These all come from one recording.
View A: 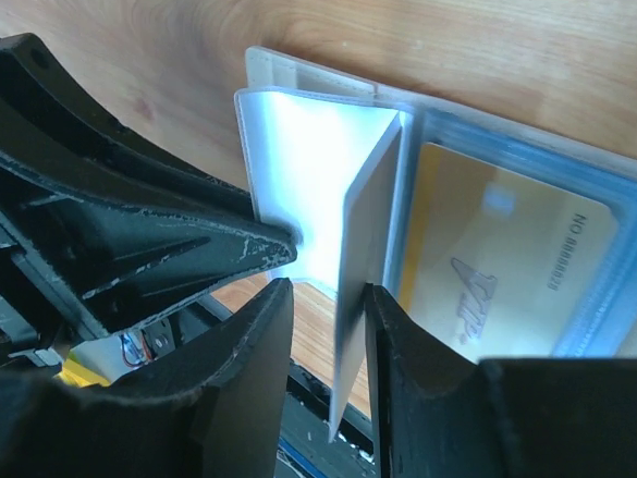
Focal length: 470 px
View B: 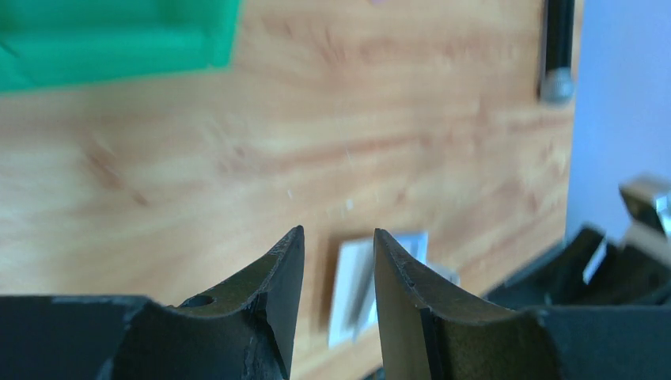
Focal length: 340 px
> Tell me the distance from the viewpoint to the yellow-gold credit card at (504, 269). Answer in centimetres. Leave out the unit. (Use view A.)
13.6
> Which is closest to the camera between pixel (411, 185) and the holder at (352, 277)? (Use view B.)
holder at (352, 277)
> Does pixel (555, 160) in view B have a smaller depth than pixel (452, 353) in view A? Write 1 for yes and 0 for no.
0
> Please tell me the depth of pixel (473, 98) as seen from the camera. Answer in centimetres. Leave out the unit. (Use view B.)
45.2
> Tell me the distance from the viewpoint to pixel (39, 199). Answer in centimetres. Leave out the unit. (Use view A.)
15.1
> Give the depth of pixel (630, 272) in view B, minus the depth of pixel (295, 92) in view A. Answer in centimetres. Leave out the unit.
12.3
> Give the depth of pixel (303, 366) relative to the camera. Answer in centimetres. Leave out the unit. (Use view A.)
26.9
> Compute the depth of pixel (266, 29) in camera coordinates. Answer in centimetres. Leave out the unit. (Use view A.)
17.5
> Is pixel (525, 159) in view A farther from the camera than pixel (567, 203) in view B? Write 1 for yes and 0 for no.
0
